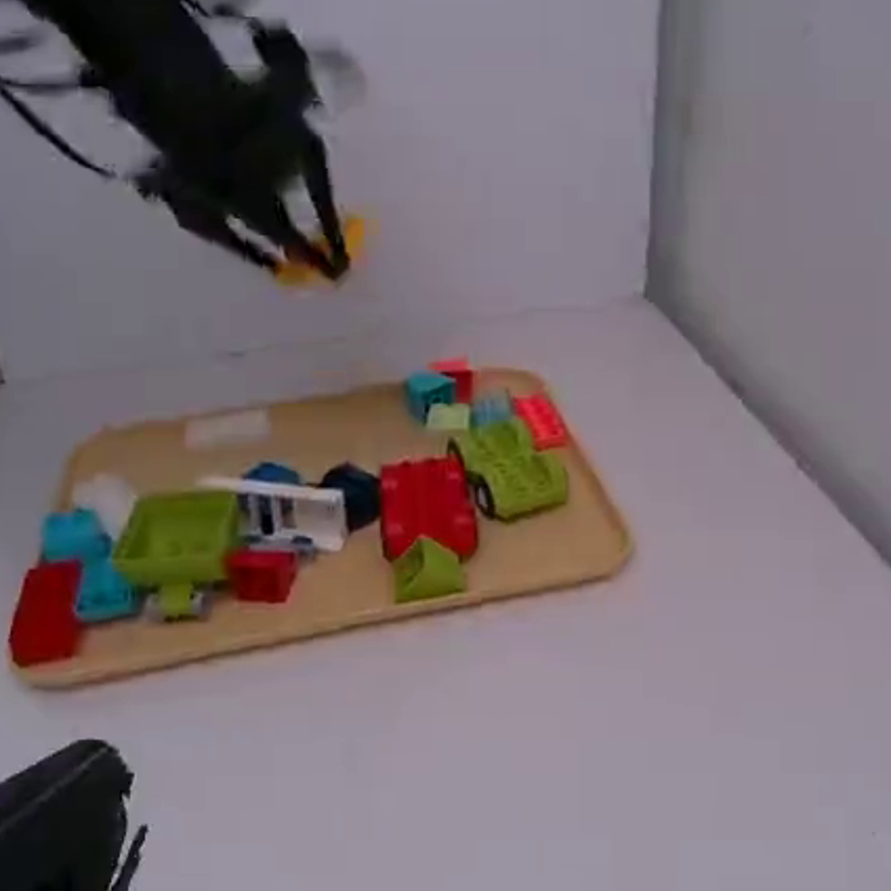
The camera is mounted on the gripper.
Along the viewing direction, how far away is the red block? 18.9 in.
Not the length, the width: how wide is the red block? 1.4 in.
